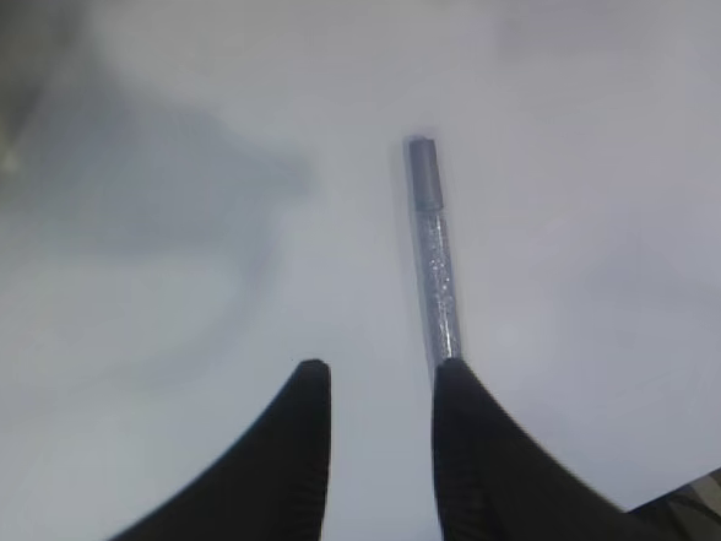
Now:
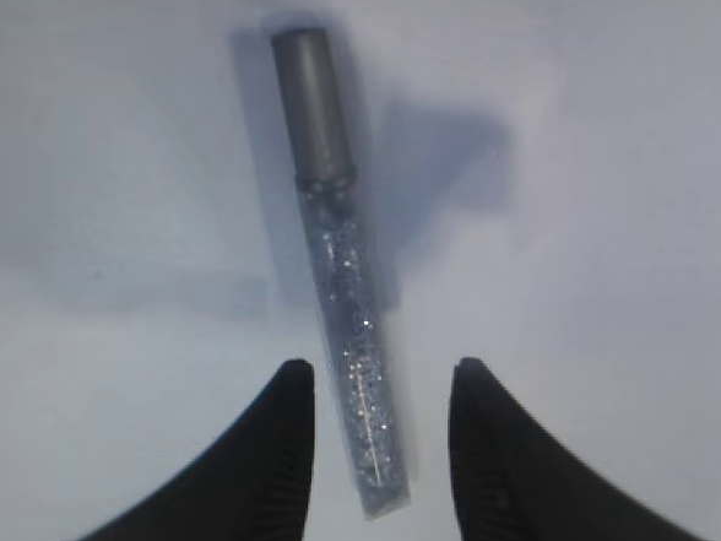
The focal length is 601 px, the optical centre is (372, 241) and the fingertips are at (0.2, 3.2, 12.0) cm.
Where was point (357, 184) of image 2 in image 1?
[443, 208]
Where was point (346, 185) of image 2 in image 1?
[439, 208]
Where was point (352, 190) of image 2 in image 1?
[442, 211]
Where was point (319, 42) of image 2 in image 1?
[432, 143]
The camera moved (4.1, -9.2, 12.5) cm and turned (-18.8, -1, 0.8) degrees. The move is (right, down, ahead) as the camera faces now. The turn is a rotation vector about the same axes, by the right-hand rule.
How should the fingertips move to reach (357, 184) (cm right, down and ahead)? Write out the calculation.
Match in image 1: (443, 208)
Lens distortion: small
Corrected for the turn = (443, 208) rotated by (18.8, 1, -0.8) degrees = (458, -3)
Parallax in y = -3 - 184 = -187 px
Pixels from centre = -3 - 241 = -244 px
Depth = (focal length × move down - pixels from centre × move ahead) / parallax = (601 × (-9.2) - (-244) × 12.5) / (-187) = (-5529.2 - (-3050)) / (-187) = -2479.2 / (-187) = 13.3 cm
Right of the camera = (x - centre x) × depth / focal length = (357 - 372) × 13.3 / 601 = -0.3 cm
Down from the camera = (y - centre y) × depth / focal length = (184 - 241) × 13.3 / 601 = -1.3 cm
Offset = (right, down, depth) - fingertips = (-0.3, -1.3, 13.3) - (0.2, 3.2, 12.0) = (-0.5, -4.5, 1.3) cm
If I closed now, would that point be between the fingertips? no
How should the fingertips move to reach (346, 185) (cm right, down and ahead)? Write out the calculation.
Match in image 1: (439, 208)
Lens distortion: small
Corrected for the turn = (439, 208) rotated by (18.8, 1, -0.8) degrees = (453, -3)
Parallax in y = -3 - 185 = -188 px
Pixels from centre = -3 - 241 = -244 px
Depth = (focal length × move down - pixels from centre × move ahead) / parallax = (601 × (-9.2) - (-244) × 12.5) / (-188) = (-5529.2 - (-3050)) / (-188) = -2479.2 / (-188) = 13.2 cm
Right of the camera = (x - centre x) × depth / focal length = (346 - 372) × 13.2 / 601 = -0.6 cm
Down from the camera = (y - centre y) × depth / focal length = (185 - 241) × 13.2 / 601 = -1.2 cm
Offset = (right, down, depth) - fingertips = (-0.6, -1.2, 13.2) - (0.2, 3.2, 12.0) = (-0.8, -4.4, 1.2) cm
If I closed now, would that point be between the fingertips? no
